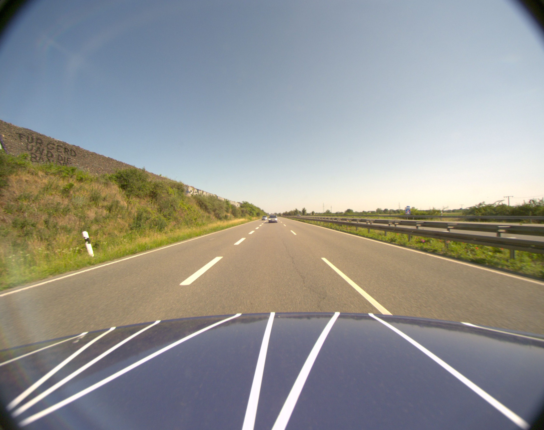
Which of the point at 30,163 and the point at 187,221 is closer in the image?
the point at 30,163

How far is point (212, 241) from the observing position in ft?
42.7

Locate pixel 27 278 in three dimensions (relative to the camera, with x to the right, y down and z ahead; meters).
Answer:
(-6.69, 1.67, 5.20)

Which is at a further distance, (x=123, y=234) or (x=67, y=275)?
(x=123, y=234)

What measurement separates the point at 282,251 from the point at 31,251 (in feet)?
33.8

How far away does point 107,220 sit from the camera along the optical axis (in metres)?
12.5

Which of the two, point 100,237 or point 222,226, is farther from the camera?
point 222,226

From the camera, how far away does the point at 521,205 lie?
22452 mm

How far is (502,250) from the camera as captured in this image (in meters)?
5.20

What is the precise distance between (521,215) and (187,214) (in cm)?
3754

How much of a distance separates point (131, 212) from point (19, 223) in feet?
21.5

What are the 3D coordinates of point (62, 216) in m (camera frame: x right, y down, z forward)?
(-11.21, -0.05, 10.15)

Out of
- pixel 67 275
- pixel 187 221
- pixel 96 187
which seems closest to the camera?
pixel 67 275

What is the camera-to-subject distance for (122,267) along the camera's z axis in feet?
22.9

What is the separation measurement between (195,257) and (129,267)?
2.24m

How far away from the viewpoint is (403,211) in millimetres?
38444

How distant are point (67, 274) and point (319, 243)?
979cm

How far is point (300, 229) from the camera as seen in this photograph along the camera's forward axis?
19091 millimetres

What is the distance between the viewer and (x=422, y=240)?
28.3ft

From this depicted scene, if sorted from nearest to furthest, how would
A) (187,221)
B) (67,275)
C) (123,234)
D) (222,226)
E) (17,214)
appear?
(67,275) < (17,214) < (123,234) < (187,221) < (222,226)

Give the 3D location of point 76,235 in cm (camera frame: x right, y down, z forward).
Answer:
(-1027, 95, 999)

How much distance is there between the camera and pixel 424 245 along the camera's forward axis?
8.35 m

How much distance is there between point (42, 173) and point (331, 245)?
56.5ft
